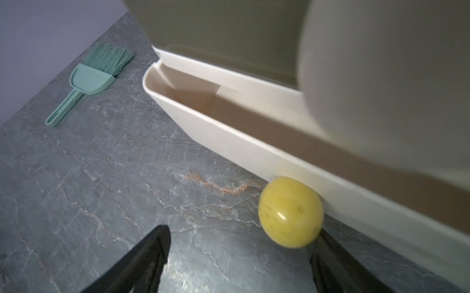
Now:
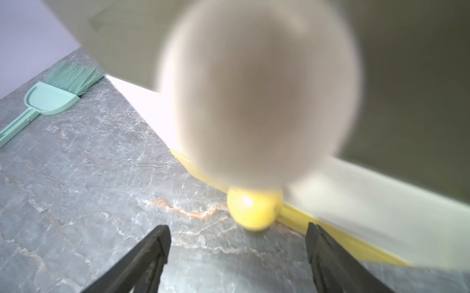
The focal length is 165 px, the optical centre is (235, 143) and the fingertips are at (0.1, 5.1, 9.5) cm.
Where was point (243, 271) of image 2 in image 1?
[275, 245]
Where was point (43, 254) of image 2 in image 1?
[100, 215]
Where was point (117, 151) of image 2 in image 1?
[152, 128]
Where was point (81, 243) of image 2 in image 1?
[129, 209]
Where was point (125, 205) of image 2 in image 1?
[163, 178]
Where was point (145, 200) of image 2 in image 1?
[181, 174]
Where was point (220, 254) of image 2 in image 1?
[253, 227]
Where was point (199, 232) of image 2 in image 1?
[232, 206]
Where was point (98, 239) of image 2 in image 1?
[143, 206]
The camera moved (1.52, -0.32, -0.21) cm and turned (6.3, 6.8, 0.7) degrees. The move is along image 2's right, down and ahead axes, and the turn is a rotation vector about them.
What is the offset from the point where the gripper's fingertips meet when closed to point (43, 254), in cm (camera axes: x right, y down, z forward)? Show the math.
In image 1: (100, 215)
Lens distortion: small
With the camera's turn undone = (100, 215) rotated by (-6.3, -6.8, -0.7) degrees = (54, 250)
Parallax in x = 54 - 43 = 11 px
Pixels from centre = 54 - 235 = -181 px
Depth = (focal length * move right - pixels from centre * move ahead) / parallax = (165 * 1.52 - (-181) * (-0.21)) / 11 = (250.8 - 38.01) / 11 = 212.79 / 11 = 19.3 cm
Right of the camera ≈ -22.6 cm
Down from the camera ≈ 12.2 cm
Offset = (right, down, depth) - fingertips = (-22.6, 12.2, 19.3) - (0.1, 5.1, 9.5) = (-22.7, 7.1, 9.8) cm
Would the fingertips close on that exact spot? no
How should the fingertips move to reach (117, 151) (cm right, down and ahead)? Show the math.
In image 1: (152, 128)
Lens distortion: small
With the camera's turn undone = (152, 128) rotated by (-6.3, -6.8, -0.7) degrees = (126, 147)
Parallax in x = 126 - 117 = 9 px, too small to triangulate
Depth ≈ 24.4 cm
Right of the camera ≈ -17.6 cm
Down from the camera ≈ 1.1 cm
Offset = (right, down, depth) - fingertips = (-17.6, 1.1, 24.4) - (0.1, 5.1, 9.5) = (-17.7, -4.0, 14.9) cm
Would the fingertips close on that exact spot? no
